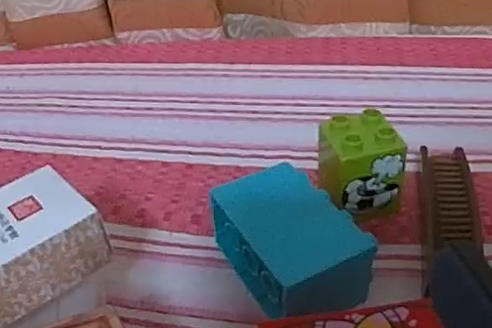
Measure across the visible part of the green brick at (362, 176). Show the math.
Physical size ≈ 4.7 cm
Edge pixels: (362, 112), (362, 215)
Size in the image = 215 - 112 = 103 px
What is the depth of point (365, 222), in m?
0.232
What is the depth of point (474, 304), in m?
0.081
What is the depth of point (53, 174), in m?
0.201
